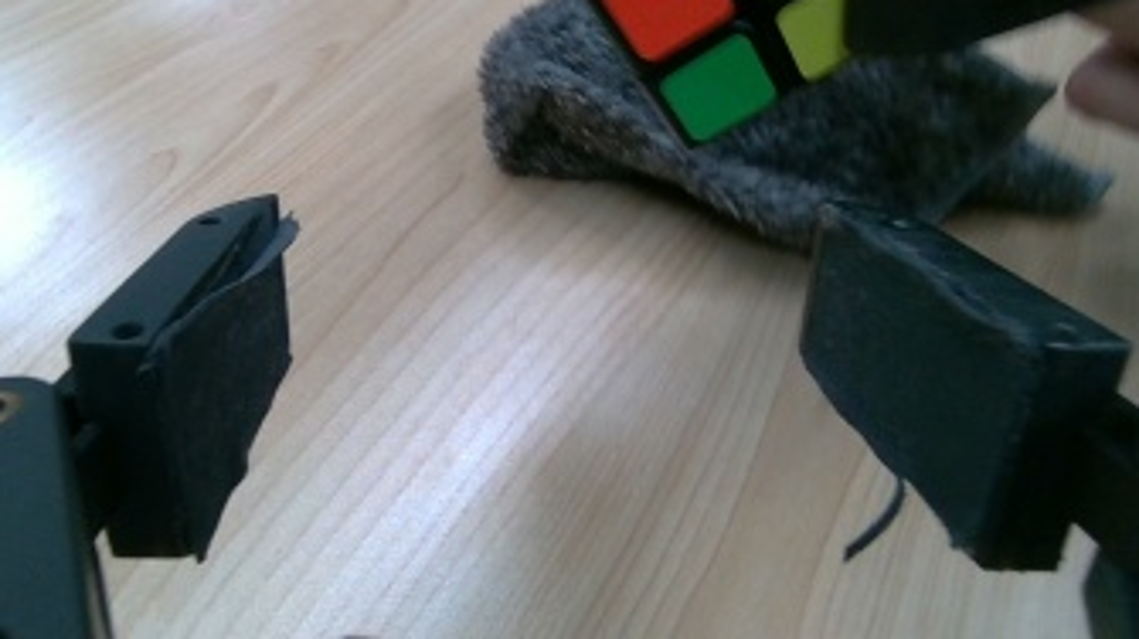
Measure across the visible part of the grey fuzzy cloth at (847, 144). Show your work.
Real span ≈ 20.6 cm
Edges: (480, 89), (1105, 184)
Span in the image = sqrt((1105 - 480)^2 + (184 - 89)^2) = 632 px
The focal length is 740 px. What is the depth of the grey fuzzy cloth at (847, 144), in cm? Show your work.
Depth = focal length * real span / span in the image = 740 * 20.6 / 632 = 24.1 cm
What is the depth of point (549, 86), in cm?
21.9
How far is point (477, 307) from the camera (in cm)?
21.0
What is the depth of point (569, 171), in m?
0.246
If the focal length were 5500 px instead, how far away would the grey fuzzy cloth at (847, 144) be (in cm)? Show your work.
Depth = focal length * real span / span in the image = 5500 * 20.6 / 632 = 179.3 cm
